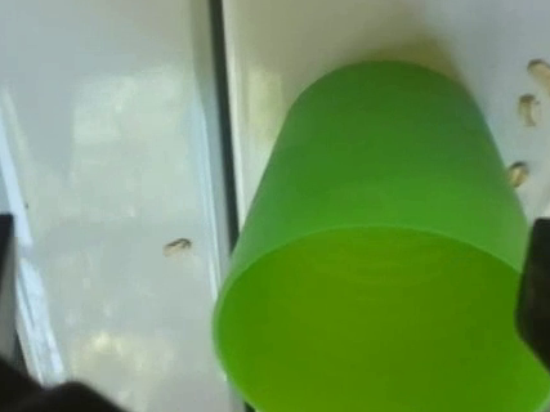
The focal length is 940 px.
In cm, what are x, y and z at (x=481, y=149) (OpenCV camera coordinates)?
(4.8, -1.4, 24.3)

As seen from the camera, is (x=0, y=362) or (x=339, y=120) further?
(x=339, y=120)

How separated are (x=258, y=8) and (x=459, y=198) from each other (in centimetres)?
8.7

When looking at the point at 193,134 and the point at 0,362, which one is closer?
the point at 0,362

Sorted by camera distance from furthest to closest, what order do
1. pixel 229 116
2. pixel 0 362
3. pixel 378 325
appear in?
pixel 229 116 > pixel 378 325 > pixel 0 362

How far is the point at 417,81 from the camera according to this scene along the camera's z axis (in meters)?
0.263

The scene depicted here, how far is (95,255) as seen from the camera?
32.6 cm

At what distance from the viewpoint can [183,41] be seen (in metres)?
0.272

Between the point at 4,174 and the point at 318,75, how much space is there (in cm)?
10.9

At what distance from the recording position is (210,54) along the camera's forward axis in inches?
10.90

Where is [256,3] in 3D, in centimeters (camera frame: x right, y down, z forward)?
(-0.5, -5.6, 26.4)

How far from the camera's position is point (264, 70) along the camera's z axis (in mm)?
277

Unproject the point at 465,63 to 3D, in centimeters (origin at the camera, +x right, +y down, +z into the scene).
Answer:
(5.1, -3.9, 27.2)

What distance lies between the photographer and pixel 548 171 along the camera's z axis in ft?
0.958

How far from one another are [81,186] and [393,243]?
4.02 inches

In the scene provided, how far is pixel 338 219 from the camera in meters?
0.201

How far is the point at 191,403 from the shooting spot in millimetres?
370

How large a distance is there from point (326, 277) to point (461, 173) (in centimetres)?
5.3

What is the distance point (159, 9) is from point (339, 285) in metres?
0.091

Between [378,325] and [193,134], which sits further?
[193,134]

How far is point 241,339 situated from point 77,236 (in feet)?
0.354

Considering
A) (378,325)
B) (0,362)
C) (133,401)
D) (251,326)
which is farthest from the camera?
(133,401)

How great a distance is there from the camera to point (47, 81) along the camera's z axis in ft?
0.923
